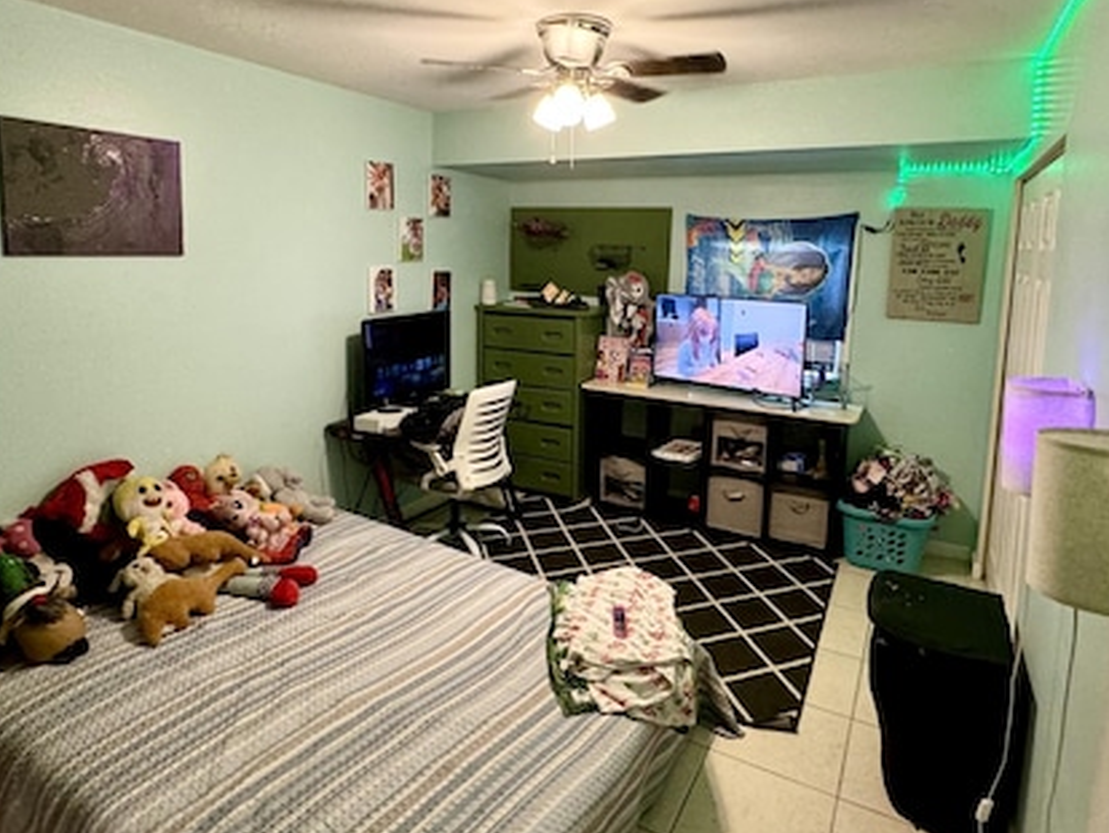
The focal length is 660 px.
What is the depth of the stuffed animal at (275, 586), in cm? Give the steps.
Opposite edges: (220, 590), (316, 582)
Real size ≈ 33.7 cm
Size in pixels = √((316 - 220)² + (590 - 582)²) = 96 px
Depth = focal length · real size / size in pixels = 660 · 33.7 / 96 = 231.7 cm
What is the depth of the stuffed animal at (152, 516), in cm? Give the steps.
Opposite edges: (134, 472), (168, 539)
Real size ≈ 27.7 cm
Size in pixels = √((168 - 134)² + (539 - 472)²) = 75 px
Depth = focal length · real size / size in pixels = 660 · 27.7 / 75 = 243.8 cm
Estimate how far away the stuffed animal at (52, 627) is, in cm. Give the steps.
Opposite edges: (5, 631), (88, 631)
Real size ≈ 24.1 cm
Size in pixels = 88 - 5 = 83 px
Depth = focal length · real size / size in pixels = 660 · 24.1 / 83 = 191.6 cm
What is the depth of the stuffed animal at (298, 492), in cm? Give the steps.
Opposite edges: (254, 473), (334, 518)
Real size ≈ 40.7 cm
Size in pixels = √((334 - 254)² + (518 - 473)²) = 92 px
Depth = focal length · real size / size in pixels = 660 · 40.7 / 92 = 292.0 cm
